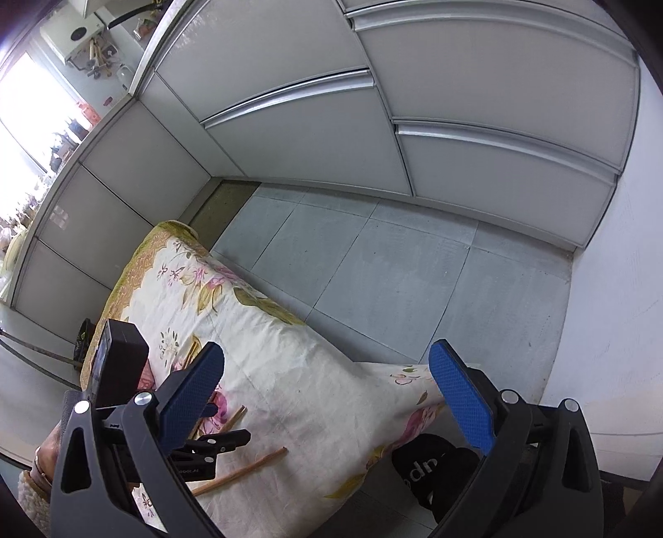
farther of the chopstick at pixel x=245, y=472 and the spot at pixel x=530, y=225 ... spot at pixel x=530, y=225
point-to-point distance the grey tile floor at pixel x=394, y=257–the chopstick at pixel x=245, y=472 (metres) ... 0.54
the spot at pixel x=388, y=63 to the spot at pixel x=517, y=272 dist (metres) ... 0.48
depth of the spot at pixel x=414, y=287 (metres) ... 0.55
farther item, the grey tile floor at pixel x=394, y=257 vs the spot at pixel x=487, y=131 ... grey tile floor at pixel x=394, y=257
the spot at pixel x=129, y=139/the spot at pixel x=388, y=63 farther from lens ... spot at pixel x=129, y=139
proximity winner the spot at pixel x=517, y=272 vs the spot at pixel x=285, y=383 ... spot at pixel x=285, y=383
